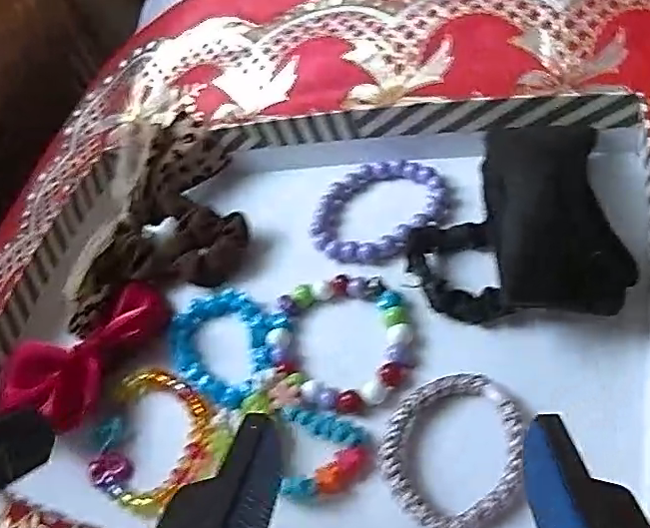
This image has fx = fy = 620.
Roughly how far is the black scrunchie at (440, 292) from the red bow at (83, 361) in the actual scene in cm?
17

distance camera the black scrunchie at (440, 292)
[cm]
25

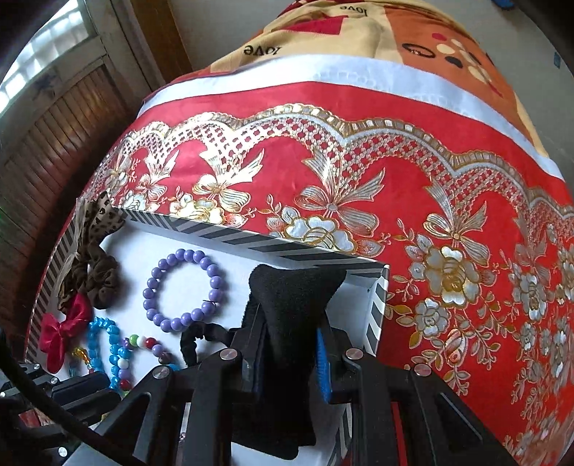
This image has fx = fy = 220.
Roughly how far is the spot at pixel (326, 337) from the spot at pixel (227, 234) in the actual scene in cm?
9

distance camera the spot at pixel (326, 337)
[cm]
8

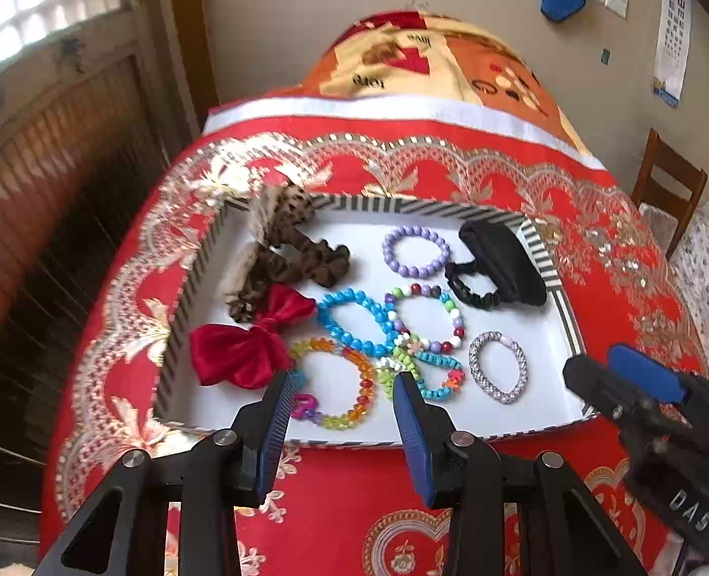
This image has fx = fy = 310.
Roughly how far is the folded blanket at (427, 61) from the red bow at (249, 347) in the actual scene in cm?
54

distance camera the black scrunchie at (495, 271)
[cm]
26

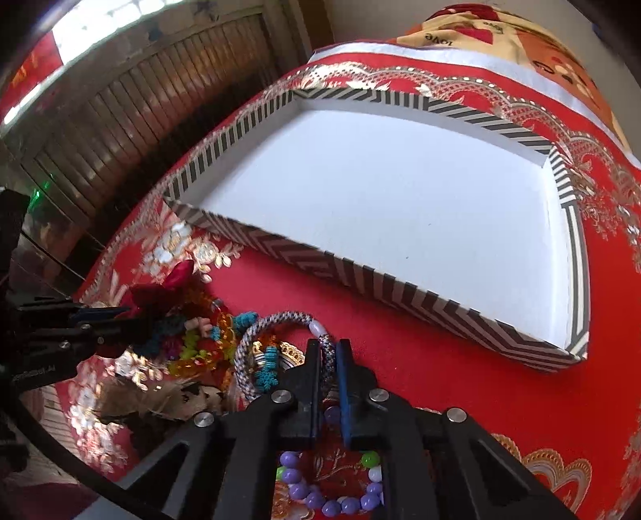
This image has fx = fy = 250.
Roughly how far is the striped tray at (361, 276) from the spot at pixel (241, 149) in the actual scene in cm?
22

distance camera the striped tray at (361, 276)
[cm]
12

